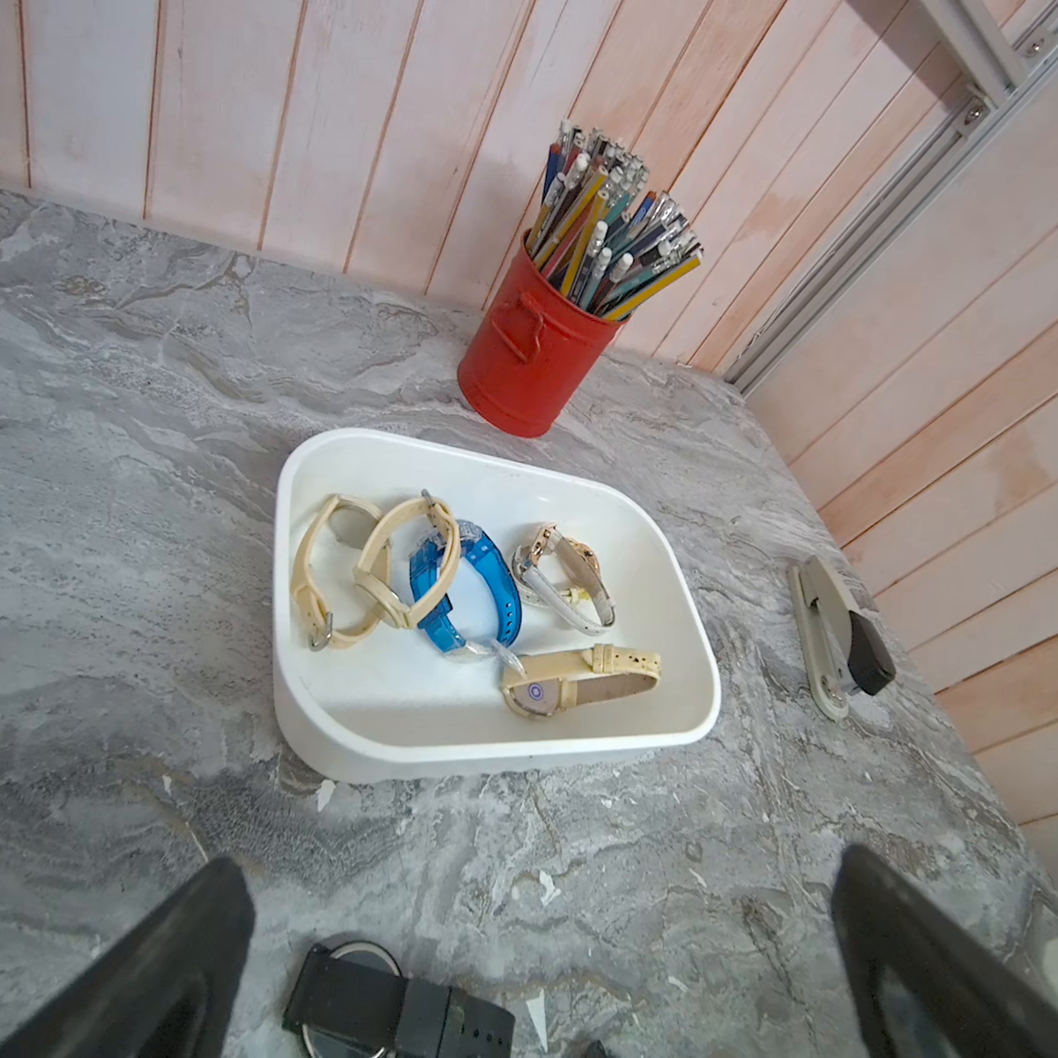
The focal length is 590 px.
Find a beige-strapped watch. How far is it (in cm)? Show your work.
Location: (599, 674)
Edges: (503, 691), (661, 668)
Apparent span = sqrt((661 - 503)^2 + (691 - 668)^2) = 160 px
True span ≈ 8.8 cm
Depth = focal length * true span / apparent span = 590 * 8.8 / 160 = 32.5 cm
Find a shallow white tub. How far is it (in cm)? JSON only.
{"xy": [388, 711], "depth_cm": 29.3}
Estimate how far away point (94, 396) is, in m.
0.310
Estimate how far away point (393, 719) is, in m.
0.291
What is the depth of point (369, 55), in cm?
40.7
